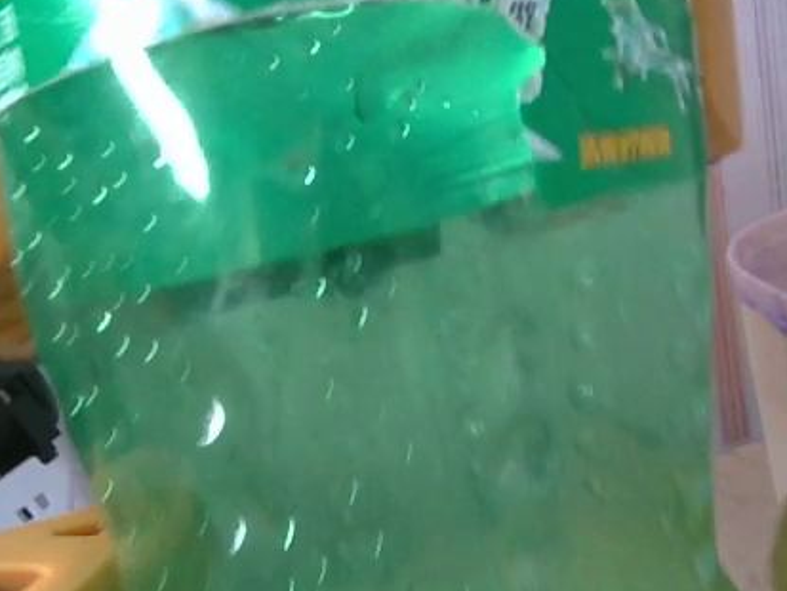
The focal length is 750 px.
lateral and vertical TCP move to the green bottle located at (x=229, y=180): 0.02 m to the left; 0.05 m up
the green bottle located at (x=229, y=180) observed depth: 0.05 m
